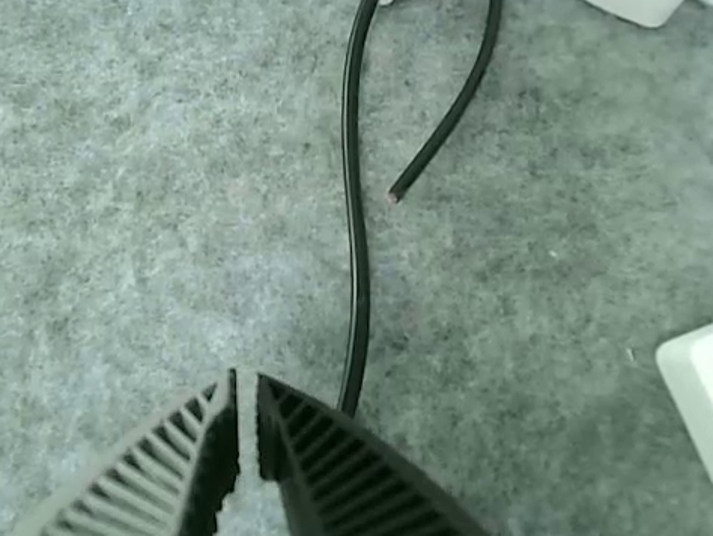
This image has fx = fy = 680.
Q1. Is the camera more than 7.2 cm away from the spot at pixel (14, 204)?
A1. Yes

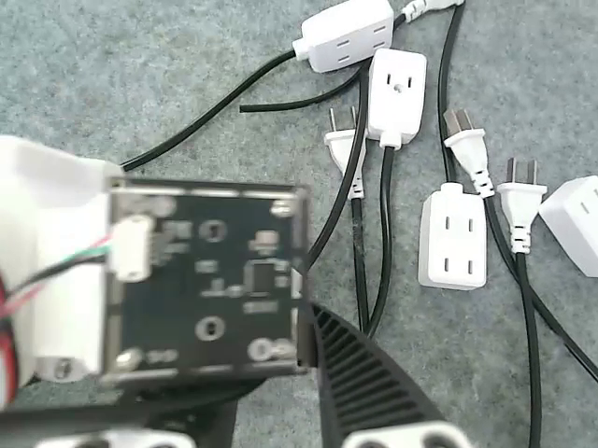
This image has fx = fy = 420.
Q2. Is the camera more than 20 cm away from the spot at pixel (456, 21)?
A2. Yes

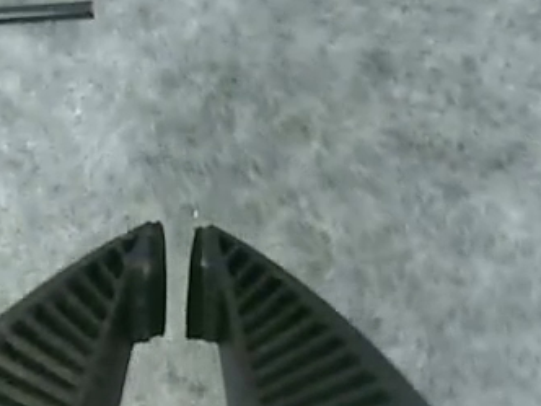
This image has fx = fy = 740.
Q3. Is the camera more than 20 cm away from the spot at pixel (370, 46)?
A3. No

